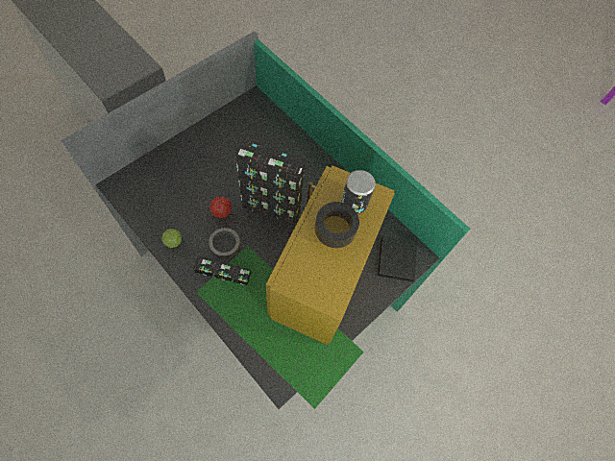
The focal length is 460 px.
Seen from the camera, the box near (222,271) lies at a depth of 1.42 m.
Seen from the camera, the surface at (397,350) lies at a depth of 2.01 m.
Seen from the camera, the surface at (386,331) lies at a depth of 2.05 m.
